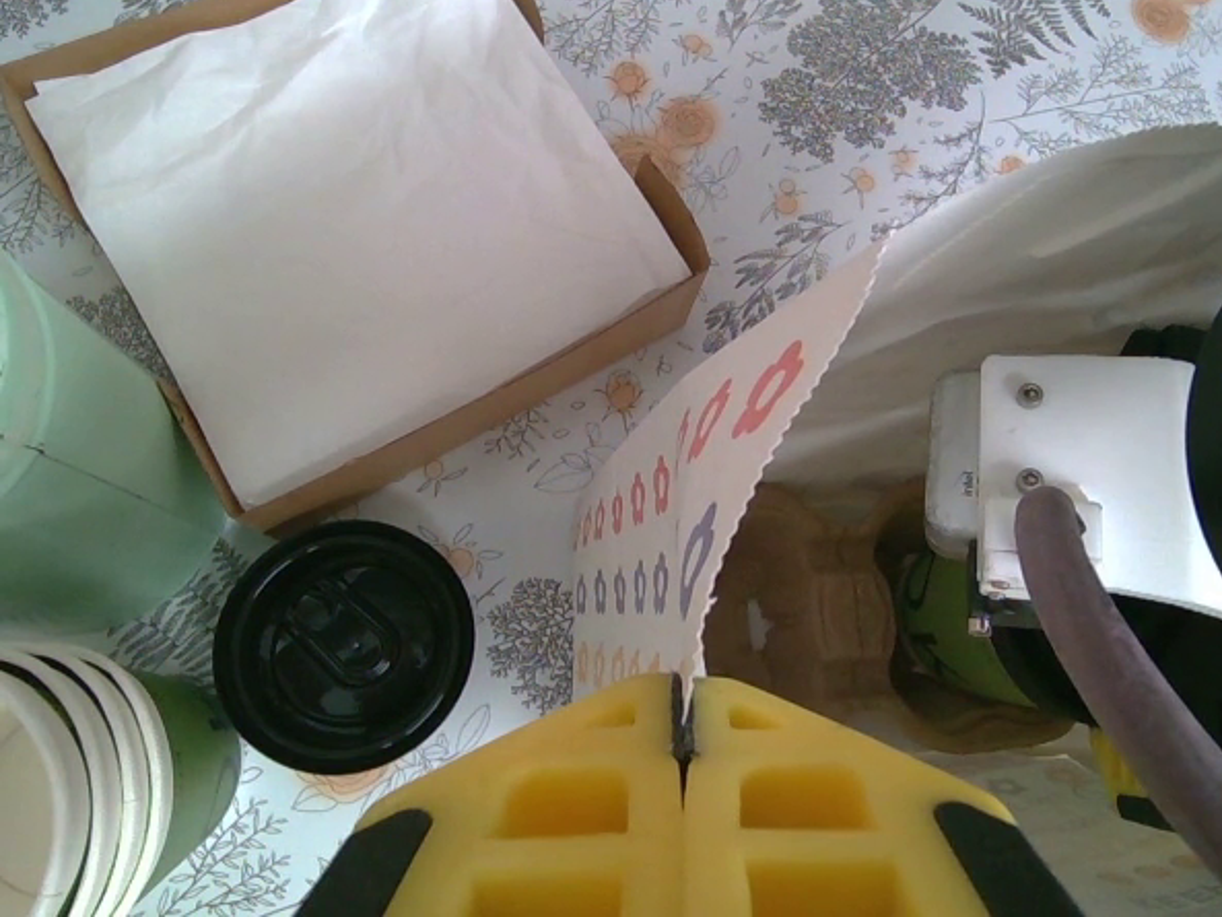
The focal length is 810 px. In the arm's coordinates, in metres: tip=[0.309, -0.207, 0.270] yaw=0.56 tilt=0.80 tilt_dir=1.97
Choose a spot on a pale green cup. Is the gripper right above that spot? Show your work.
Pale green cup: at (64, 462)
Where the gripper would land: (576, 706)
Error right in the image ≈ -0.144 m
Error up in the image ≈ 0.063 m
Image right, in the arm's axes = (cos(yaw), sin(yaw)) = (cos(0.56), sin(0.56)) = (0.847, 0.531)
Image up, in the arm's axes = (-sin(yaw), cos(yaw)) = (-0.531, 0.847)
Move = error right × image right + error up × image up = -0.144 × (0.847, 0.531) + 0.063 × (-0.531, 0.847) = (-0.155, -0.023) m
Target = tip + move = (0.309, -0.207) + (-0.155, -0.023) = (0.154, -0.230) m
Length of the move = √((-0.155)² + (-0.023)²) = 0.157 m
Lined up (within 0.02 m)? 0.157 ≥ 0.02, so no
